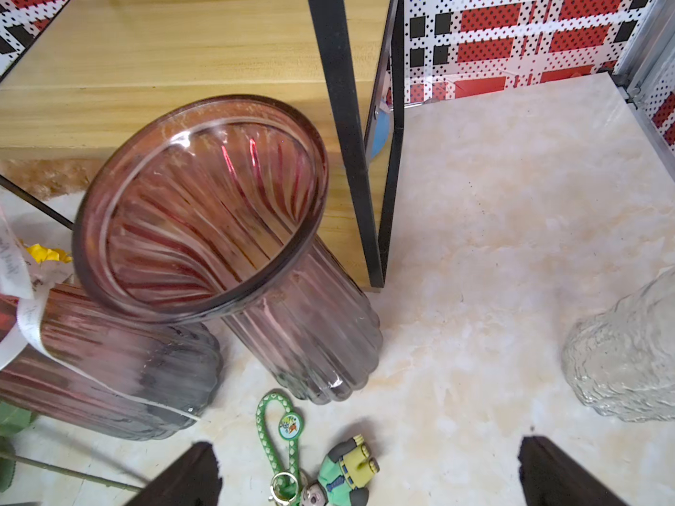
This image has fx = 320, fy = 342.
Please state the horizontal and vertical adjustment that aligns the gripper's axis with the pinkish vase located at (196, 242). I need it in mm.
Left by 84 mm, up by 35 mm.
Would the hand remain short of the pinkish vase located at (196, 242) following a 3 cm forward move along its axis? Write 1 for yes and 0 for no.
1
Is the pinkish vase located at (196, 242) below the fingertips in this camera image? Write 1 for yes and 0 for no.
0.
